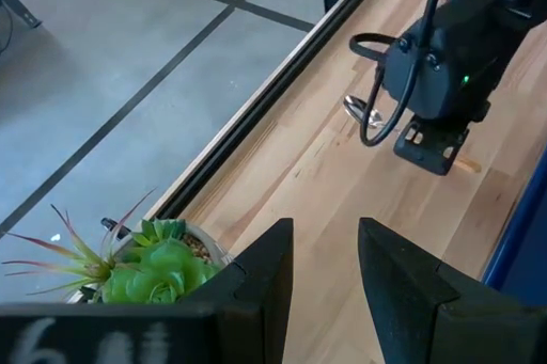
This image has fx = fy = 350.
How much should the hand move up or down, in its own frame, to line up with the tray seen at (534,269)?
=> Down: 0.172 meters
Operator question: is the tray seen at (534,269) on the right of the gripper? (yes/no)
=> Yes
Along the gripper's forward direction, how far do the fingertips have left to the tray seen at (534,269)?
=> 0.224 meters
